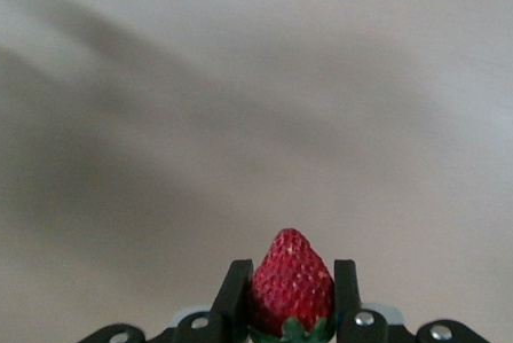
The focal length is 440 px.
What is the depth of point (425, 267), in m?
0.365
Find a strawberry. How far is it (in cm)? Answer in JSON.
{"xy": [292, 286], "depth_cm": 13.3}
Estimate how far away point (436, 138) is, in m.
0.353
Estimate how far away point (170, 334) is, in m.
0.120
